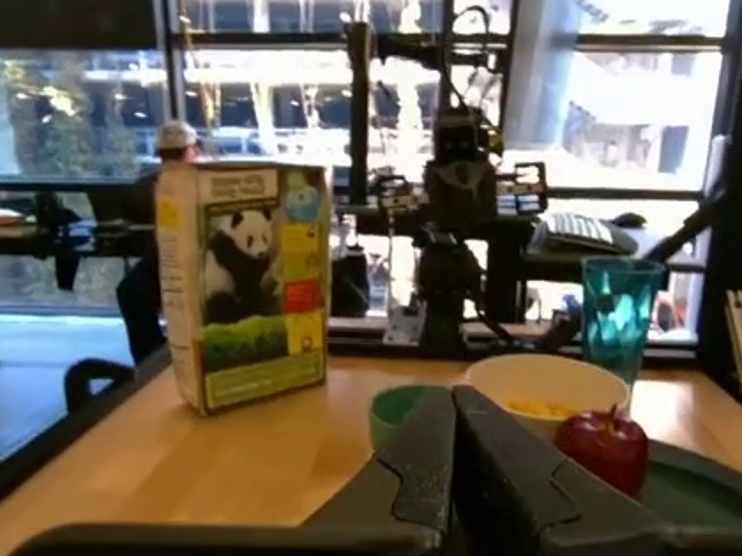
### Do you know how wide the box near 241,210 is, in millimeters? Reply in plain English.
The real-world width of the box near 241,210 is close to 190 mm.

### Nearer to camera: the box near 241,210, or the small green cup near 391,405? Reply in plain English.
Out of the box near 241,210 and the small green cup near 391,405, closest to the camera is the small green cup.

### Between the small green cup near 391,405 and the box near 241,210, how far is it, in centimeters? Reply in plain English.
A straight line from the box near 241,210 to the small green cup near 391,405 would be 28.6 cm long.

